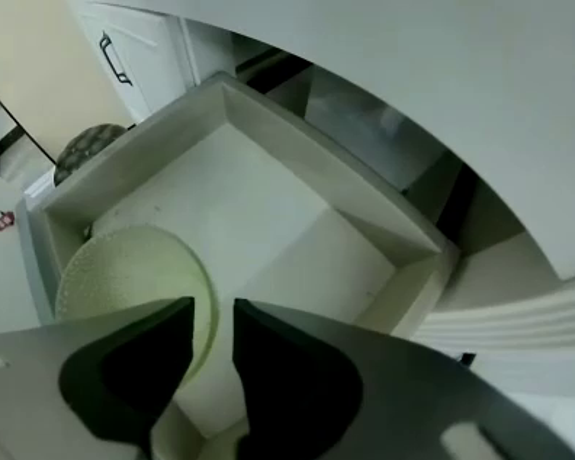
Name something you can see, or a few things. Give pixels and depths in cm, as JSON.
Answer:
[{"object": "dish", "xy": [128, 276], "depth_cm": 10.7}]

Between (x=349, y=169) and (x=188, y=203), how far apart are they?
5.65 inches

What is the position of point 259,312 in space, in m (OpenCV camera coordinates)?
(-0.011, 0.036, 0.094)

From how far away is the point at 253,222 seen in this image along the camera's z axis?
0.20 metres

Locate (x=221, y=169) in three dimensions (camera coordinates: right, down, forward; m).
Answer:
(-0.063, -0.060, 0.203)

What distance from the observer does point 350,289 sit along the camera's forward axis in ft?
0.63

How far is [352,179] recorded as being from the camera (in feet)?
0.53

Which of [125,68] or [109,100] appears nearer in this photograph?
[125,68]

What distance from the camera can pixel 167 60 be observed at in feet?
0.52

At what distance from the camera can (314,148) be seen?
164 mm

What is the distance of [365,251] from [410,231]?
50 millimetres

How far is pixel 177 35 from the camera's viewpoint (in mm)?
129

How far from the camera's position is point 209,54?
163 mm

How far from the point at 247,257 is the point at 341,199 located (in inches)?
3.64

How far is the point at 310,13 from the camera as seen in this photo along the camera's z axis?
6.6 centimetres

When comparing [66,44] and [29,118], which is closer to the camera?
[66,44]

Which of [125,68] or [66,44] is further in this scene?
[66,44]

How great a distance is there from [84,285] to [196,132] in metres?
0.17
